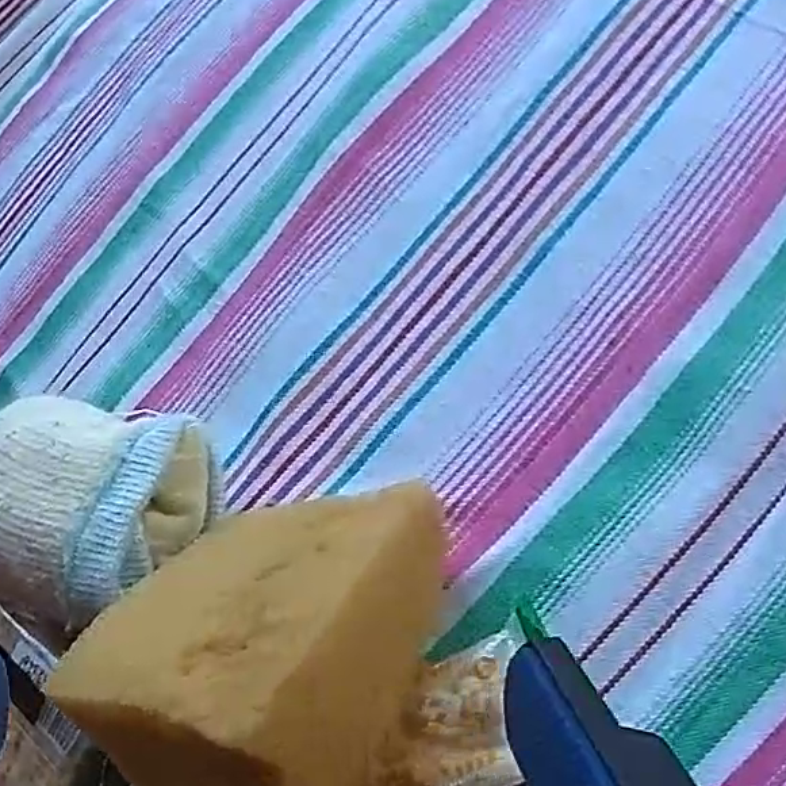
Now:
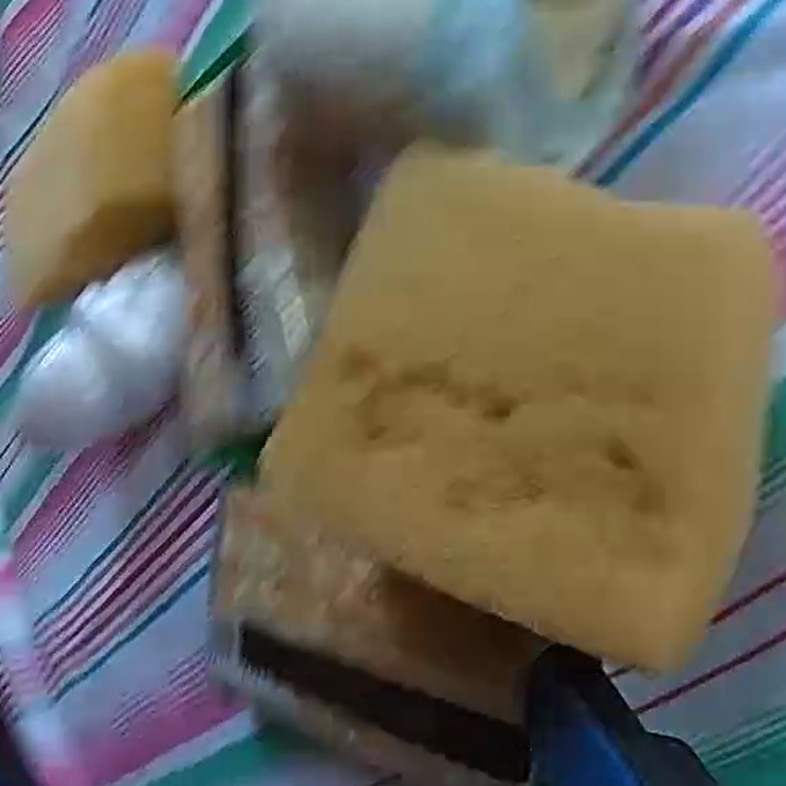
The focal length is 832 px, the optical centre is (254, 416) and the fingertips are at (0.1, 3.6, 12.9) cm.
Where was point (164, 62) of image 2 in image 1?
out of view
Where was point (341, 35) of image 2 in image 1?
[15, 530]
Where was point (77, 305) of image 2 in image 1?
out of view
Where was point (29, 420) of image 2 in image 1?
out of view
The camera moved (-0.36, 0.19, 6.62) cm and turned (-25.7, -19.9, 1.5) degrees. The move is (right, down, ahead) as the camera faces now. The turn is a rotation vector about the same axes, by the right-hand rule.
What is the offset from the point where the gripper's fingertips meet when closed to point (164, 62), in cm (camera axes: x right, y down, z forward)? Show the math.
Match in image 1: out of view, so can't triangulate
Depth by eye ≈ 23.1 cm
Right of the camera ≈ -2.7 cm
Down from the camera ≈ -10.5 cm
From the fingertips = (right, down, depth) - fingertips = (-2.7, -10.5, 23.1) - (0.1, 3.6, 12.9) = (-2.8, -14.1, 10.2) cm
Would closing now pinch that exact spot? no
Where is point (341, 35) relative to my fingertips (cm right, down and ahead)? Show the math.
Match in image 1: (15, 530)
Lens distortion: too large to triangulate
Depth by eye ≈ 12.3 cm
Right of the camera ≈ 1.4 cm
Down from the camera ≈ -6.1 cm
From the fingertips = (right, down, depth) - fingertips = (1.4, -6.1, 12.3) - (0.1, 3.6, 12.9) = (1.3, -9.7, -0.6) cm
Would closing now pinch that exact spot? no
